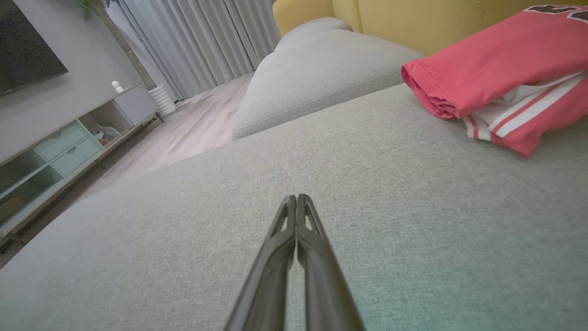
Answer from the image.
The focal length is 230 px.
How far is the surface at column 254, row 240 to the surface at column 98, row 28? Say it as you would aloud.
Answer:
Three hundred eighty-one centimetres
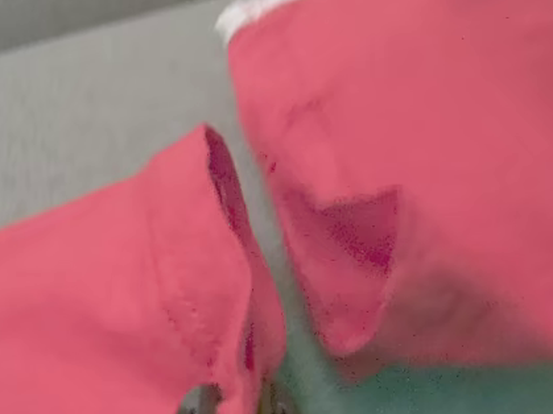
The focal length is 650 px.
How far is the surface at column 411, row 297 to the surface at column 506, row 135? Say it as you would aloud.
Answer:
Four centimetres
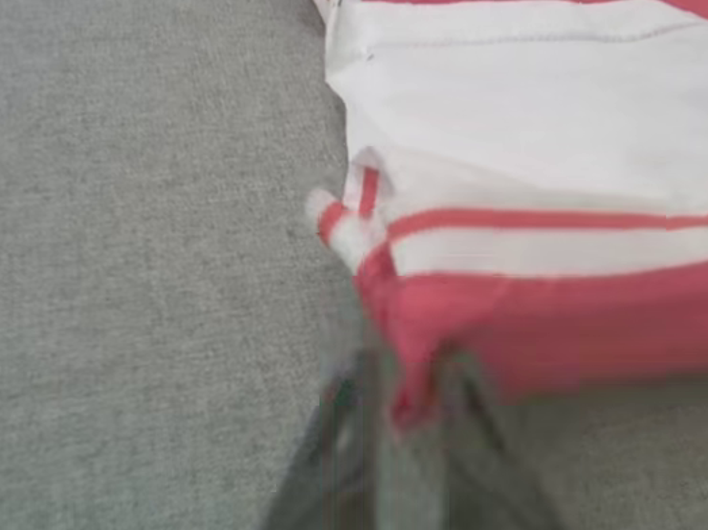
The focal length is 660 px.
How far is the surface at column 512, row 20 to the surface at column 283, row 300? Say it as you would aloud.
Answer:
Eleven centimetres
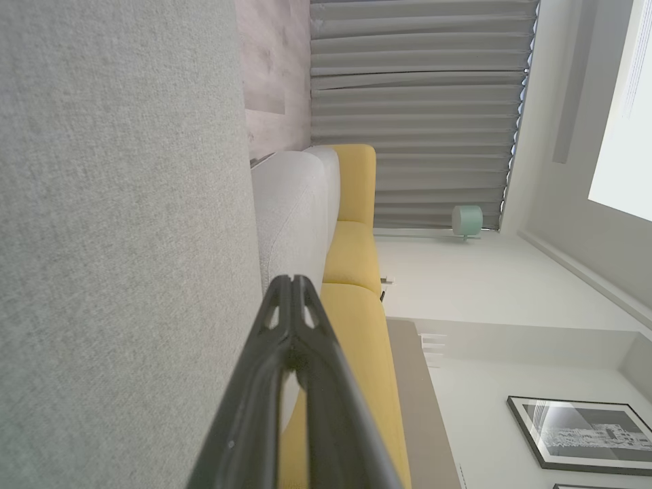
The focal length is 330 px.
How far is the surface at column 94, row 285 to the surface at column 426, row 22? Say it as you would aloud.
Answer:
Three hundred eighty-one centimetres
